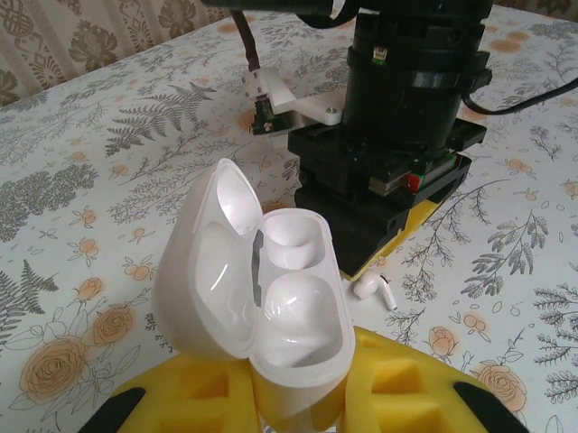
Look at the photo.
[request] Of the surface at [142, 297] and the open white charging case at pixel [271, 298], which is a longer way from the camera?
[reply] The surface at [142, 297] lies farther out.
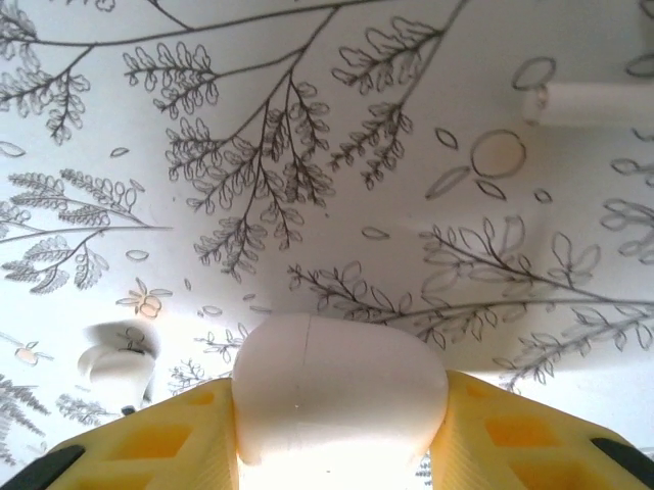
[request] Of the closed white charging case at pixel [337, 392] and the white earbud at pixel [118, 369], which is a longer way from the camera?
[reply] The white earbud lies farther out.
